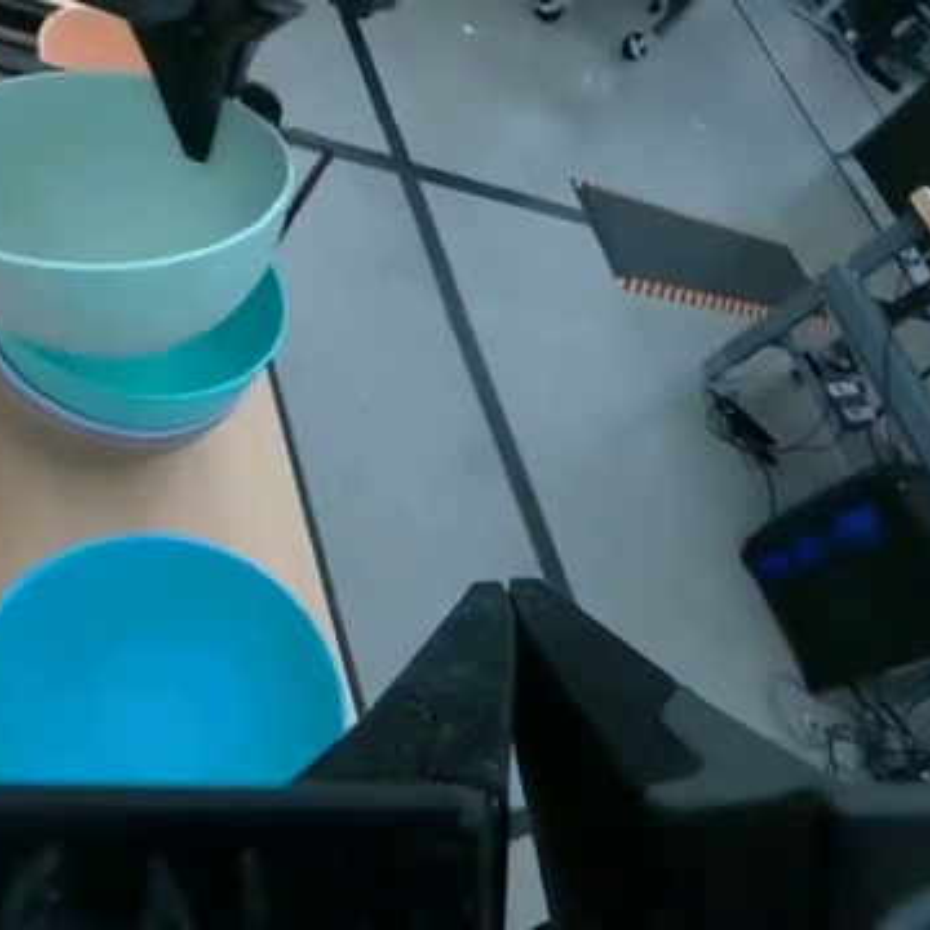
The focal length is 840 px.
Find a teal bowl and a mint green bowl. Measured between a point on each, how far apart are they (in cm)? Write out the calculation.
Teal bowl: pixel (138, 404), depth ~ 38.7 cm
Mint green bowl: pixel (102, 241), depth ~ 39.8 cm
Gap across the image ~ 8.1 cm
Depth gap = 39.8 - 38.7 = 1.1 cm
Distance = sqrt(gap across the image**2 + depth gap**2) = sqrt(8.1**2 + 1.1**2) = 8.2 cm
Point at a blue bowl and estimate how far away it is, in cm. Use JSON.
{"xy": [148, 667], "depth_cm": 40.7}
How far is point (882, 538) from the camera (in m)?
2.08
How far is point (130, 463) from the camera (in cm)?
49.2
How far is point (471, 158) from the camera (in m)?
2.62
